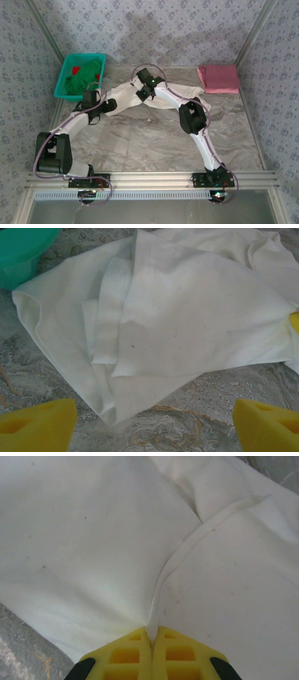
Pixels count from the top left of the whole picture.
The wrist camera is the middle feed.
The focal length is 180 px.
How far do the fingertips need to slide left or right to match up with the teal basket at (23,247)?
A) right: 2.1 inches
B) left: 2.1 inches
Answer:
B)
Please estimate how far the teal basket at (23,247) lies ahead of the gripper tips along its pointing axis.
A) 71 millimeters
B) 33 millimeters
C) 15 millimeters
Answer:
C)
